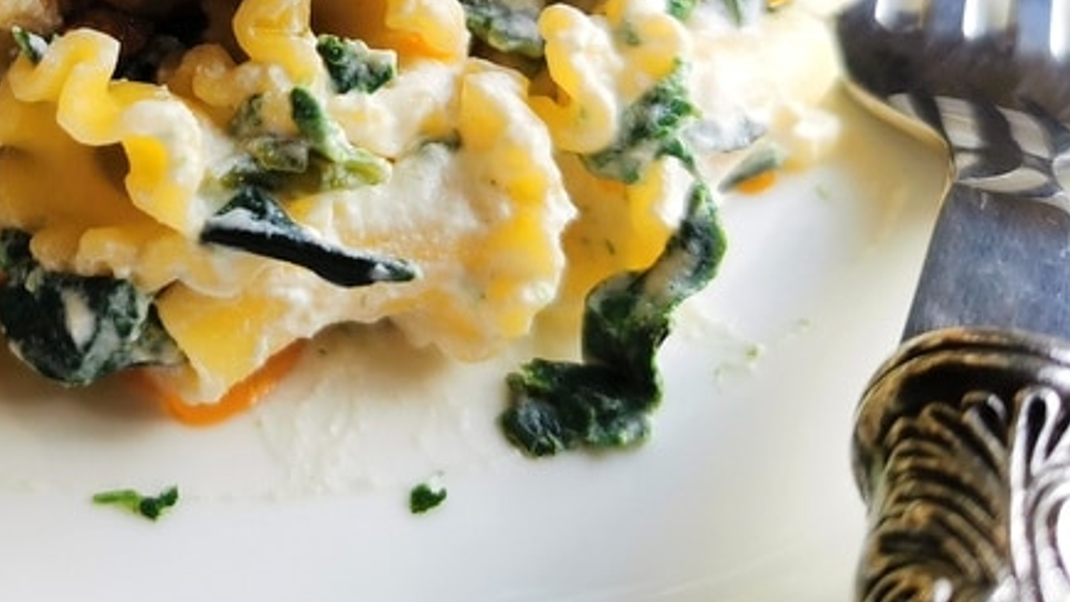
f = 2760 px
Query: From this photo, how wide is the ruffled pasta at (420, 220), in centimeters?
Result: 2.9 cm.
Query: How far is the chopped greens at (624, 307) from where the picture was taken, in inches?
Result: 11.1 in.
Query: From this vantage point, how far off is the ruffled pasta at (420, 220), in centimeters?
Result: 27.8 cm.
